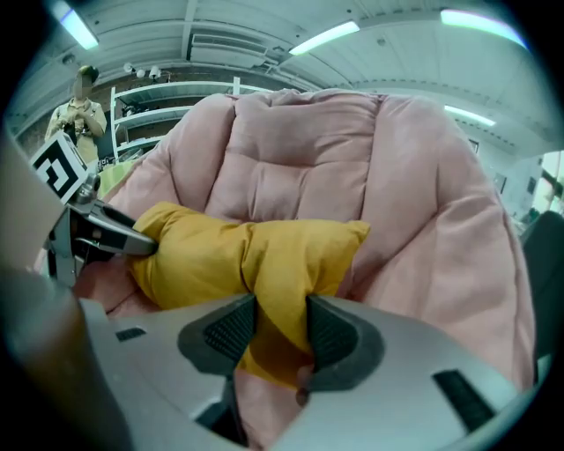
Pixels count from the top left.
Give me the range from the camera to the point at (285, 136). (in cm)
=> 25 centimeters
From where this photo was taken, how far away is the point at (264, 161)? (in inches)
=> 11 inches
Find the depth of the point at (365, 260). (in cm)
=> 17 centimeters
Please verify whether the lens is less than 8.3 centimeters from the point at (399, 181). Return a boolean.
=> False
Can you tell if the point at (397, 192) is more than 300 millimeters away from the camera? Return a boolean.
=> False
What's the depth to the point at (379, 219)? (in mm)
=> 164 millimeters
